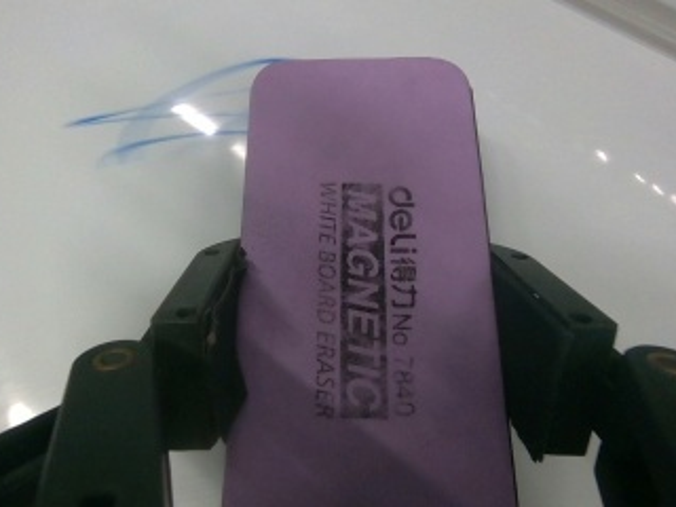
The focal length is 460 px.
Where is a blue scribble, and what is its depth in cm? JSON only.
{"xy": [142, 117], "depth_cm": 13.4}
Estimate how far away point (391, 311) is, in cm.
8.0
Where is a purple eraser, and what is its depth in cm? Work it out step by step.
Location: (372, 421)
Opposite edges: (243, 283), (491, 283)
Size in the image = 491 − 243 = 248 px
Real size ≈ 4.4 cm
Distance from the camera = focal length × real size / size in the image = 460 × 4.4 / 248 = 8.2 cm
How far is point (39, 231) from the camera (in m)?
0.122
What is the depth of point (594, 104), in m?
0.139
